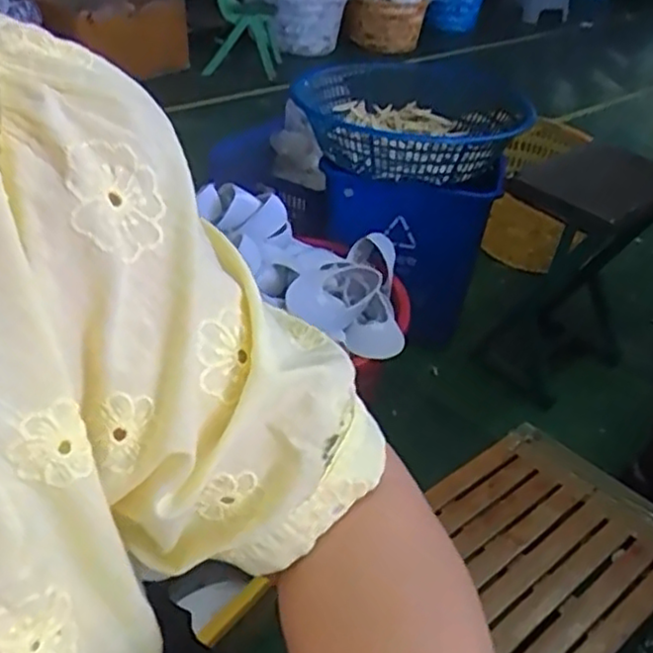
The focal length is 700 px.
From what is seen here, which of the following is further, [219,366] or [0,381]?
[219,366]

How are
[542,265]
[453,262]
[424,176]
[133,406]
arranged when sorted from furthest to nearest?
[542,265], [453,262], [424,176], [133,406]

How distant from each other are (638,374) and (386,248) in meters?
0.633

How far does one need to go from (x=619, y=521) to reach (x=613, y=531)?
0.014 meters

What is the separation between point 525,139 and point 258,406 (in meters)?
2.068

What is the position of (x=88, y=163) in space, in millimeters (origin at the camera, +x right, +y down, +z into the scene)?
(-65, -44, 190)

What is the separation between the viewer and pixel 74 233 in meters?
0.186

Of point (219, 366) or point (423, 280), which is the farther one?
point (423, 280)

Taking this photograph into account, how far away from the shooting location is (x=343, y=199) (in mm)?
1499

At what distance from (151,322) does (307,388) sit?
0.057m

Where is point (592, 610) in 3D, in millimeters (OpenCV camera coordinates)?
(247, 265, 647)

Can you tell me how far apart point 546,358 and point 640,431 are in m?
0.296

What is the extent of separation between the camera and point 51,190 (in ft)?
0.596

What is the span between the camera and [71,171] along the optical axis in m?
0.183

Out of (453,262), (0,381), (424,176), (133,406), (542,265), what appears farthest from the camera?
(542,265)

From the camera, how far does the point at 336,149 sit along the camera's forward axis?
1.441m

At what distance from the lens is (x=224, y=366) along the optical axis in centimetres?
22.8

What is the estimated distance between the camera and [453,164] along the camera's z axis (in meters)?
1.391

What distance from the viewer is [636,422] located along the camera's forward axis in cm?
140.5

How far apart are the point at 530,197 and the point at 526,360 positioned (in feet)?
1.447

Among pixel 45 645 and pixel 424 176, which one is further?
pixel 424 176

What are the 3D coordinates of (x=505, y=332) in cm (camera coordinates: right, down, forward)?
(44.2, 1.6, 172.3)

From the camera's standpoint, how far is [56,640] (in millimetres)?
215
